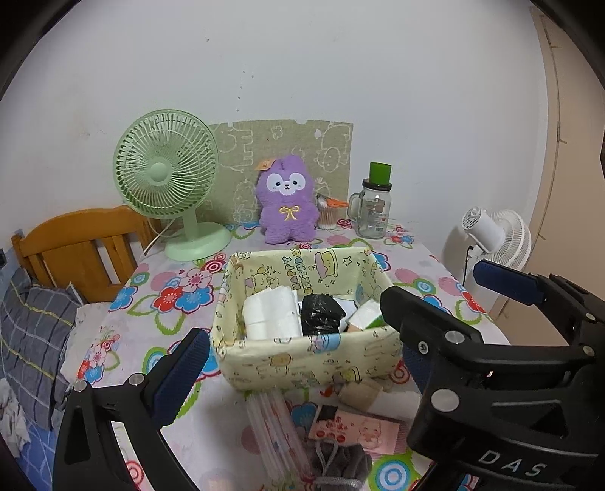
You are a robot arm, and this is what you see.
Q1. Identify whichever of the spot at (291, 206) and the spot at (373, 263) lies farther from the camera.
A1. the spot at (291, 206)

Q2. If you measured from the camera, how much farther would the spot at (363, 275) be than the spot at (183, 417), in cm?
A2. roughly 13.2cm

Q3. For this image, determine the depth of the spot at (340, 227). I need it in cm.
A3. roughly 62.1cm

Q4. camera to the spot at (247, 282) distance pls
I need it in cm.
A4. roughly 32.5cm

